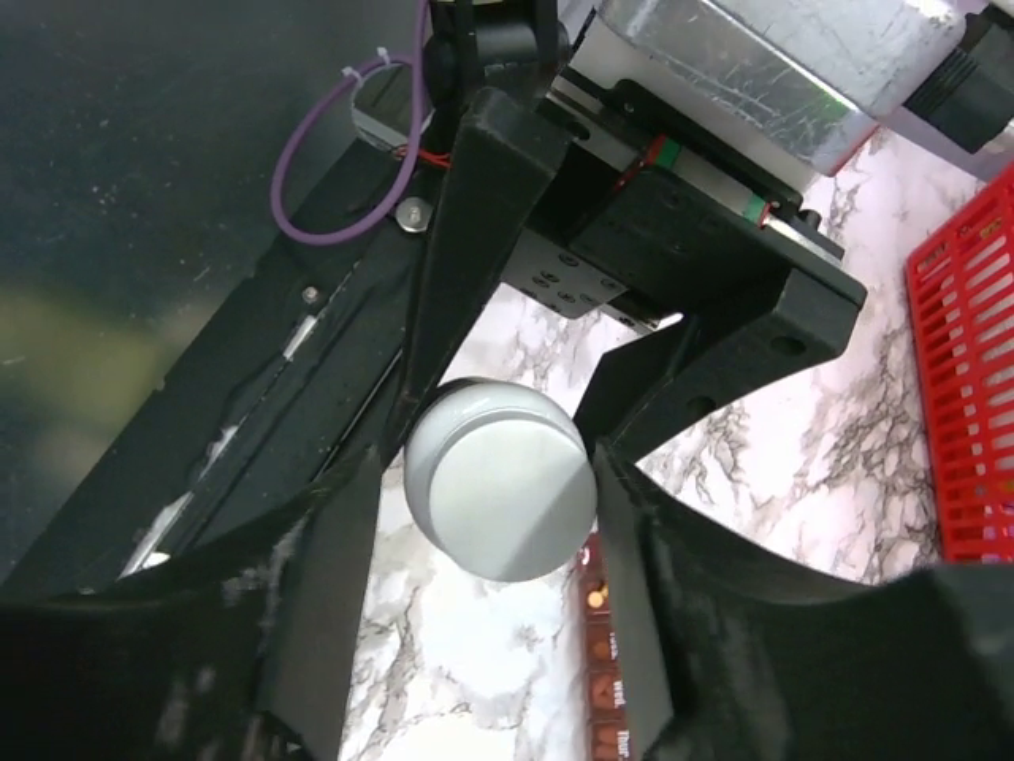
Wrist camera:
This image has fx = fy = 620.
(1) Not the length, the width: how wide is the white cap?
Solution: roughly 0.045 m
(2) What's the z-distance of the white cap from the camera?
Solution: roughly 0.140 m
